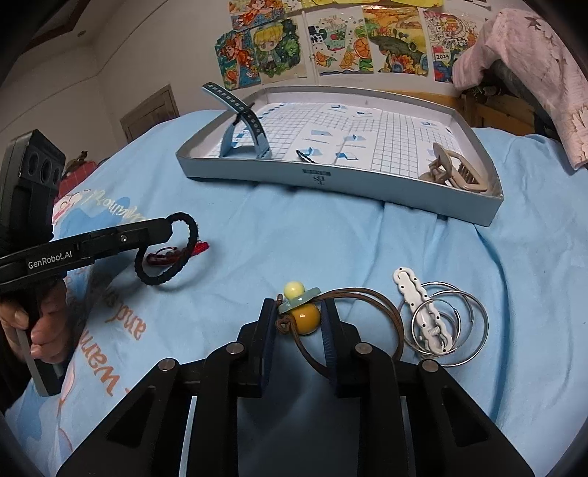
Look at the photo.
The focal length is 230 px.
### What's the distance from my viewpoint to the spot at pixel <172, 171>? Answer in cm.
Depth: 26.6 cm.

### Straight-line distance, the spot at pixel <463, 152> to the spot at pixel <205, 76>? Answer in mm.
approx 1394 mm

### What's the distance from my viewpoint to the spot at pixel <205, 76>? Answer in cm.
Its depth is about 97.5 cm.

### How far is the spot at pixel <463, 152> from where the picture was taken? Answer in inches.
Roughly 8.3 in.

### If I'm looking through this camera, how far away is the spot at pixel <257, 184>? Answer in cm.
Somewhere near 22.1 cm.

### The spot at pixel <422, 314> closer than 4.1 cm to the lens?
No.

